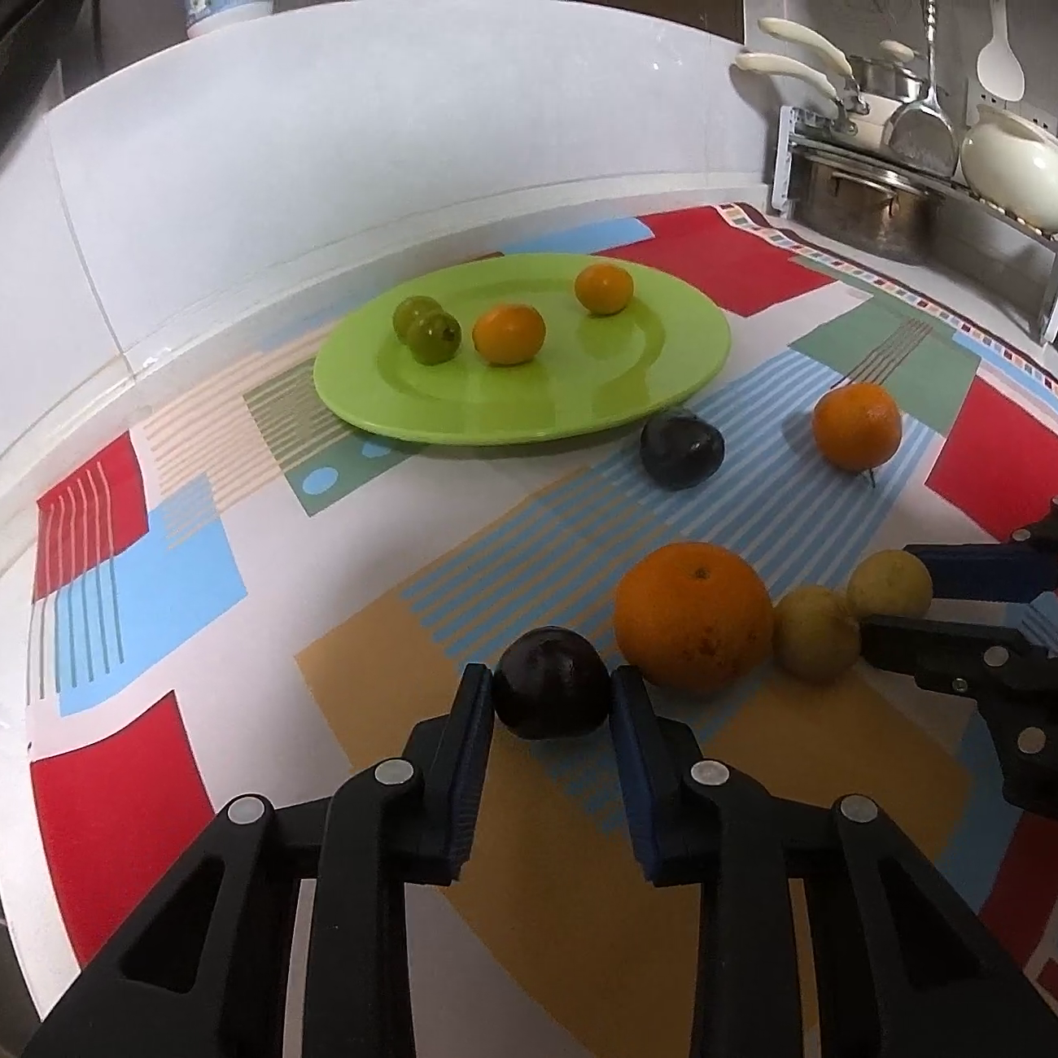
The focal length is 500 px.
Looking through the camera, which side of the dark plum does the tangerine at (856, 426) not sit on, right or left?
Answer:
left
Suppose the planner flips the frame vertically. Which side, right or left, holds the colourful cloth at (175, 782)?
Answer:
left
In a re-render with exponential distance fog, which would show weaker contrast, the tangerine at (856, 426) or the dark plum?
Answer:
the tangerine
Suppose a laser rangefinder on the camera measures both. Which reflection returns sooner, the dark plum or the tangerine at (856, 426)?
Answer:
the dark plum
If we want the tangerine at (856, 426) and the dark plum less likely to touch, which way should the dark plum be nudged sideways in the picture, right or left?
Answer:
left
